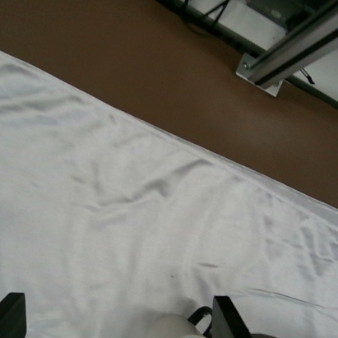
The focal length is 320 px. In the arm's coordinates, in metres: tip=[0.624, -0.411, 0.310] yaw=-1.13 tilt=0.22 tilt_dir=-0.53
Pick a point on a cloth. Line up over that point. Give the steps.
Cloth: at (81, 195)
Where the gripper would land: (94, 239)
Gap right in the picture ≈ -0.020 m
Gap up in the picture ≈ 0.066 m
Picture right, in the arm's axes = (cos(yaw), sin(yaw)) = (cos(-1.13), sin(-1.13)) = (0.427, -0.904)
Picture up, in the arm's axes = (-sin(yaw), cos(yaw)) = (0.904, 0.427)
Move = gap right * picture right + gap up * picture up = -0.020 * (0.427, -0.904) + 0.066 * (0.904, 0.427) = (0.051, 0.046) m
New position = tip + move = (0.624, -0.411) + (0.051, 0.046) = (0.675, -0.365) m
Distance to move = sqrt(0.051^2 + 0.046^2) = 0.069 m
Lined up already (within 0.02 m)? 0.069 >= 0.02, so no
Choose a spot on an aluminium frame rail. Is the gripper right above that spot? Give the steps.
Aluminium frame rail: at (309, 35)
Where the gripper would land: (94, 239)
Gap right in the picture ≈ 0.243 m
Gap up in the picture ≈ 0.244 m
Picture right, in the arm's axes = (cos(yaw), sin(yaw)) = (cos(-1.13), sin(-1.13)) = (0.427, -0.904)
Picture up, in the arm's axes = (-sin(yaw), cos(yaw)) = (0.904, 0.427)
Move = gap right * picture right + gap up * picture up = 0.243 * (0.427, -0.904) + 0.244 * (0.904, 0.427) = (0.324, -0.115) m
New position = tip + move = (0.624, -0.411) + (0.324, -0.115) = (0.948, -0.526) m
Distance to move = sqrt(0.324^2 + (-0.115)^2) = 0.344 m
Lined up (within 0.02 m)? 0.344 >= 0.02, so no
